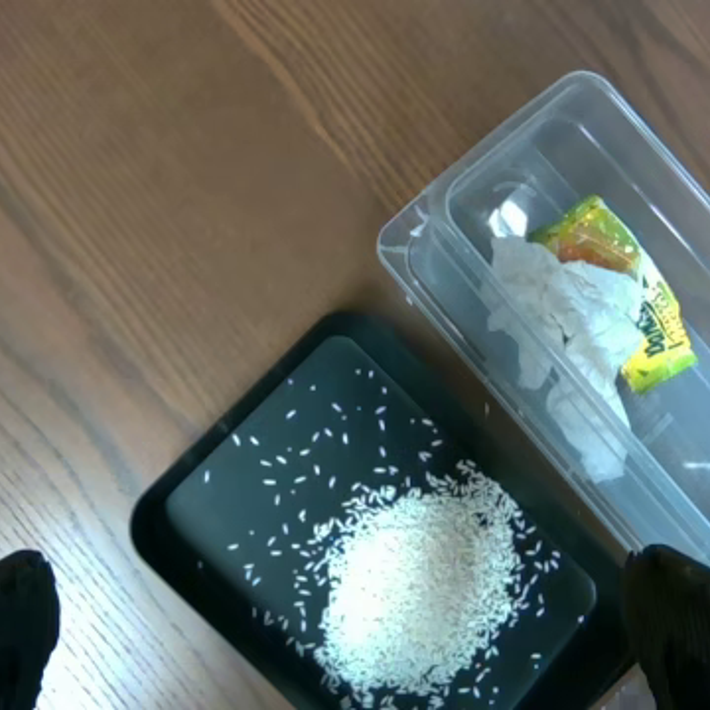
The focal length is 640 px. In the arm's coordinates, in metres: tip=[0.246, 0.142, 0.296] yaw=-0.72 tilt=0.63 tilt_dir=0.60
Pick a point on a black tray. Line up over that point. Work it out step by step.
Black tray: pixel (206, 511)
Spot straight below the gripper: (243, 483)
Error right in the picture ≈ -0.022 m
Error up in the picture ≈ -0.017 m
Picture right, in the arm's axes = (cos(yaw), sin(yaw)) = (cos(-0.72), sin(-0.72)) = (0.752, -0.659)
Picture up, in the arm's axes = (-sin(yaw), cos(yaw)) = (0.659, 0.752)
Move = error right × picture right + error up × picture up = -0.022 × (0.752, -0.659) + (-0.017) × (0.659, 0.752) = (-0.028, 0.002) m
Goal = tip + move = (0.246, 0.142) + (-0.028, 0.002) = (0.218, 0.144) m
Length of the move = √((-0.028)² + 0.002²) = 0.028 m
Lined up already (within 0.02 m)? 0.028 ≥ 0.02, so no
